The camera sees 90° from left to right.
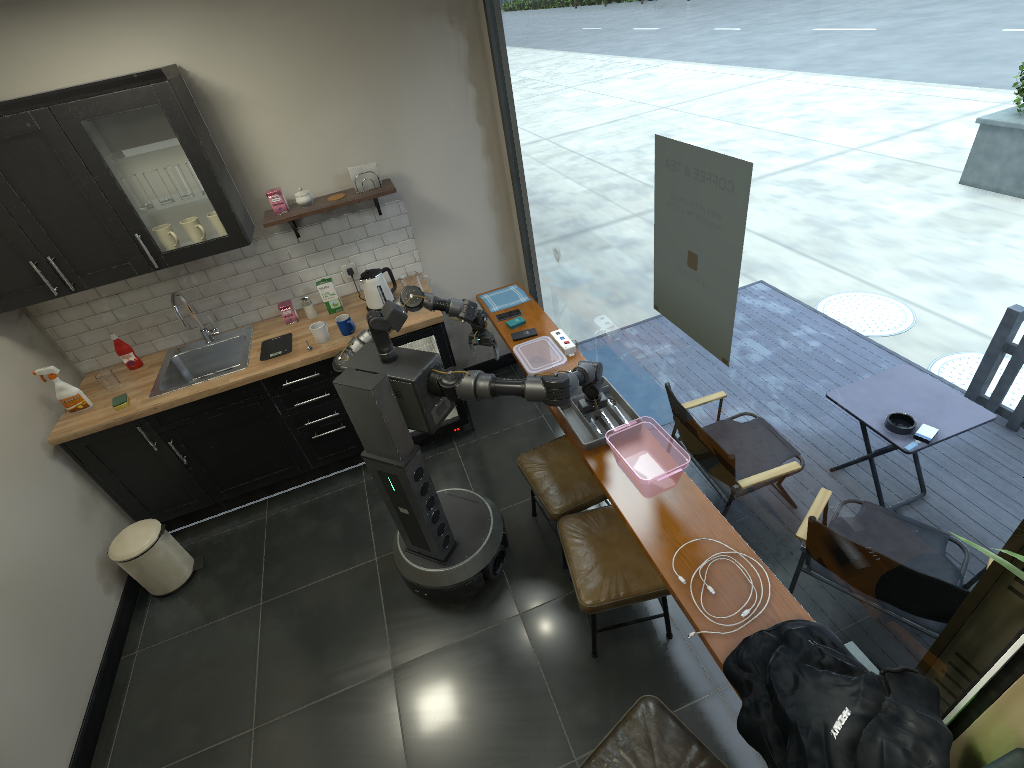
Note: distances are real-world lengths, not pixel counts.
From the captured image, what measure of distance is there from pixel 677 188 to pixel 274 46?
2127 mm

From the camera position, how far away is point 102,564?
8.592 ft

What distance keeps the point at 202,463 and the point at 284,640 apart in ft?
3.590

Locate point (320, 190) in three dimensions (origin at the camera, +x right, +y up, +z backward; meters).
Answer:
(-1.058, 1.069, -2.827)

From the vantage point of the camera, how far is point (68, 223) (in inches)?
89.51

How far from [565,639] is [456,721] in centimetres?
54.4

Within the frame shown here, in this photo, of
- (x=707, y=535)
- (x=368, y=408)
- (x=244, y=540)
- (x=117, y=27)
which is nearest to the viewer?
(x=707, y=535)

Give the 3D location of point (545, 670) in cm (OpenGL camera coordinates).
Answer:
(14.0, -119.9, -214.1)

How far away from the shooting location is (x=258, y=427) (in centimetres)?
285.1

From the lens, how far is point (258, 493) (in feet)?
10.372

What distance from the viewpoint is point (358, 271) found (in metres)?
3.134

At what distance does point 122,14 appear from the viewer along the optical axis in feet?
7.230

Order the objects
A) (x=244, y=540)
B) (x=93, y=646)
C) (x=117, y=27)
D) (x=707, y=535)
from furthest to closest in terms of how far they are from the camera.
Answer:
(x=244, y=540) → (x=93, y=646) → (x=117, y=27) → (x=707, y=535)

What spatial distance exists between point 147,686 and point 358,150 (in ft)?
9.295

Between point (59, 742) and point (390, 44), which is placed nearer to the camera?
point (59, 742)

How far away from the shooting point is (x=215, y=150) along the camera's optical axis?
2.510m

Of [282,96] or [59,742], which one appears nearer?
[59,742]

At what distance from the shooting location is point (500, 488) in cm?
295.6

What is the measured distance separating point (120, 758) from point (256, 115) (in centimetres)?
295.8

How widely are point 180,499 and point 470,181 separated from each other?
2504 mm

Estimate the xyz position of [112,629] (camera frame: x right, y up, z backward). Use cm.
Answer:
(-197.0, -121.1, -252.4)

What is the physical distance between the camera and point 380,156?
283.4 cm

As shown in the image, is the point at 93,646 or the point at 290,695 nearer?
the point at 290,695
